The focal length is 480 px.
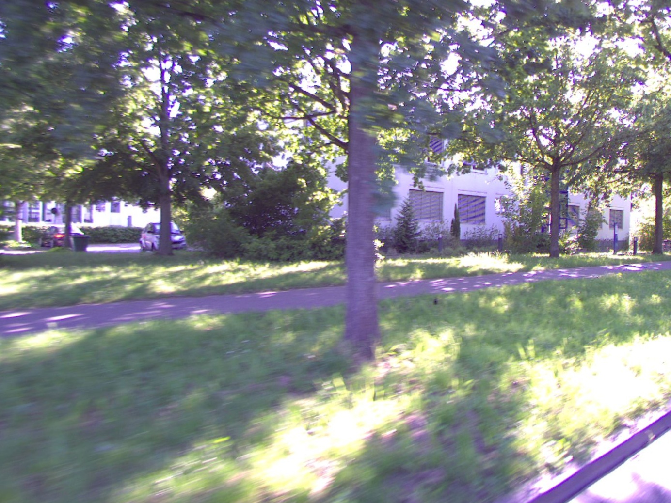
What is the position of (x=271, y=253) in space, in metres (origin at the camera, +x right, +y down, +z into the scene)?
(-2.16, 0.07, 16.82)

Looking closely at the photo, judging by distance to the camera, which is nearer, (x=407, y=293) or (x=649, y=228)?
(x=407, y=293)

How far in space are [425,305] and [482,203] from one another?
24936mm

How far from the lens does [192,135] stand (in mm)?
15675

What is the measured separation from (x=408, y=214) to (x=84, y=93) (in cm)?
2095

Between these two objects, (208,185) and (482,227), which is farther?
(482,227)

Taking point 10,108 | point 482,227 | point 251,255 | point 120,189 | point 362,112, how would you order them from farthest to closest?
point 482,227 → point 120,189 → point 251,255 → point 10,108 → point 362,112

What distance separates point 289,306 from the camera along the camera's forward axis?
26.5ft

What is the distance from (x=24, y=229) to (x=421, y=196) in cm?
2638

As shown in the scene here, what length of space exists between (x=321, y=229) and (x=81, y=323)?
1081 cm

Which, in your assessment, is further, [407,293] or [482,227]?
[482,227]

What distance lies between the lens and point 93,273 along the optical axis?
36.2ft

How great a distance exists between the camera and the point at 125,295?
28.5ft

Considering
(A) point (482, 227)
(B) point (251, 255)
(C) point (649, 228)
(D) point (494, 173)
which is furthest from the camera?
(C) point (649, 228)

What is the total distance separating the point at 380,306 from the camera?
7957mm

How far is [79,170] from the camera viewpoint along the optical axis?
1753 cm

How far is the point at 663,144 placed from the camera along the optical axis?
22.6 meters

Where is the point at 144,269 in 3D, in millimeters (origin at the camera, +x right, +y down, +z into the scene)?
(-4785, 418, 12574)

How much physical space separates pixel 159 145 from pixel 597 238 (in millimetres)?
30045

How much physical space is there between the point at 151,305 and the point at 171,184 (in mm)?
11445

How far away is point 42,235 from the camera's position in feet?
115

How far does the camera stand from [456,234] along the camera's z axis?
26584 mm

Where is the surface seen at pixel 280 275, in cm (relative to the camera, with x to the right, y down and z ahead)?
(-125, 52, 1130)
